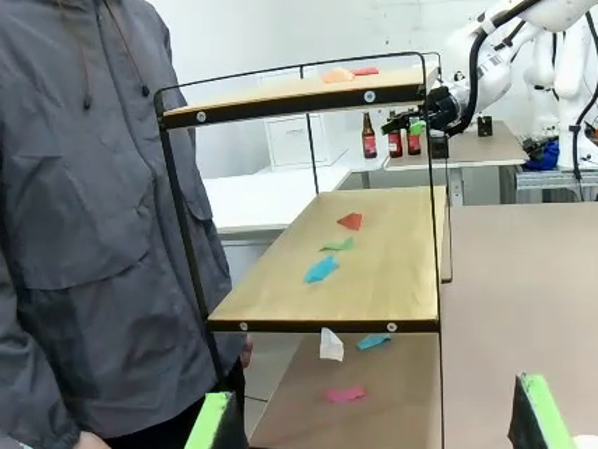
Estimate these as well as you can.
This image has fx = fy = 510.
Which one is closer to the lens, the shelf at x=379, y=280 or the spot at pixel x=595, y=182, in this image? the shelf at x=379, y=280
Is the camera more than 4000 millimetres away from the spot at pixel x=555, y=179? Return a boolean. false
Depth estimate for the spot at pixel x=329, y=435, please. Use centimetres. 49.3 centimetres
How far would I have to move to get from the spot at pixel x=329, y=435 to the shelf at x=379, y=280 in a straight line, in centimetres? 17.6 centimetres
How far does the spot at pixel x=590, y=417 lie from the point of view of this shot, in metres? 0.432 metres
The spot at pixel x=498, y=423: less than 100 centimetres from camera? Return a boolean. true
